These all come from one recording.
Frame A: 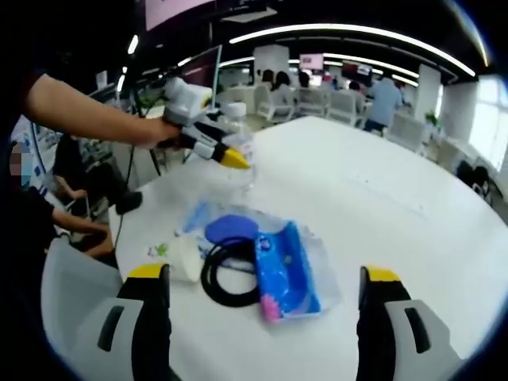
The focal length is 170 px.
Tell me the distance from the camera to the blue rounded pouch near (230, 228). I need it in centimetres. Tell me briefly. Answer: Depth: 30.0 centimetres.
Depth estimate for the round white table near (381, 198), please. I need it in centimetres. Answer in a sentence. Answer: It's roughly 36.3 centimetres from the lens.
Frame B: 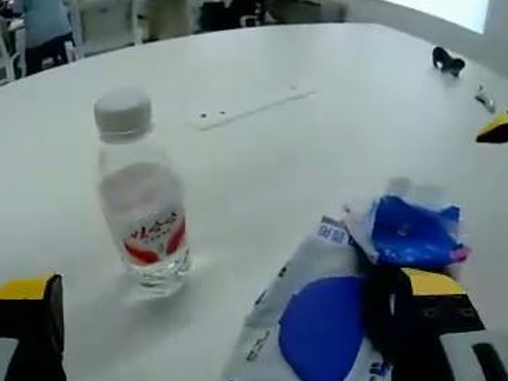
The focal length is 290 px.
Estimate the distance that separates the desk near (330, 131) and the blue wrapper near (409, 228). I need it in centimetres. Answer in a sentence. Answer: It comes to 25.7 centimetres.
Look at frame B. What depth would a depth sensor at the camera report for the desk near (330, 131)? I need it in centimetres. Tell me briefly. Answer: Estimated at 48.3 centimetres.
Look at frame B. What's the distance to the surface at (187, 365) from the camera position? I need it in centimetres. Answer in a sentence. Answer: It's about 20.0 centimetres away.
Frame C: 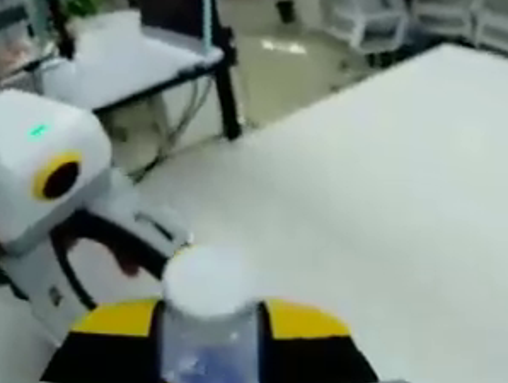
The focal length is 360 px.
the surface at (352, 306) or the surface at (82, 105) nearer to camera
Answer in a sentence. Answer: It looks like the surface at (352, 306) is nearer.
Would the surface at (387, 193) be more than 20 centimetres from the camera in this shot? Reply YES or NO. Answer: YES
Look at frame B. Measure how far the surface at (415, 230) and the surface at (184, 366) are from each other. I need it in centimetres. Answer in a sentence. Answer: I'd say 24.9 centimetres.
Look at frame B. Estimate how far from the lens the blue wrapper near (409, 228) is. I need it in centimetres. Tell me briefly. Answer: 26.9 centimetres, roughly.
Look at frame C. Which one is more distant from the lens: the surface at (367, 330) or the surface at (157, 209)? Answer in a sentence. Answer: The surface at (367, 330) is further.
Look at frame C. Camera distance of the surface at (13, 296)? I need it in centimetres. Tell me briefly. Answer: Approximately 34.7 centimetres.
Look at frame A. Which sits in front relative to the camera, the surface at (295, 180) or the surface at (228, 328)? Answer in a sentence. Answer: The surface at (228, 328) is closer to the camera.
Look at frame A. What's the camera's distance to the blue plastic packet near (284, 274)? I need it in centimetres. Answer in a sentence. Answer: It's about 20.5 centimetres away.
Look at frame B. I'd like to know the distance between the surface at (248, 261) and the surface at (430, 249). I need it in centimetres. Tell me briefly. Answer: approx 18.6 centimetres
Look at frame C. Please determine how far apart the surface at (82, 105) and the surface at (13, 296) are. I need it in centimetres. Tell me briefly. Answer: Around 26.9 centimetres.
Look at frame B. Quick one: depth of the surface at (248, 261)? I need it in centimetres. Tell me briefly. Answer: Roughly 28.3 centimetres.
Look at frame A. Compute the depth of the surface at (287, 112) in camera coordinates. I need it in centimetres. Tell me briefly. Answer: Around 229.0 centimetres.
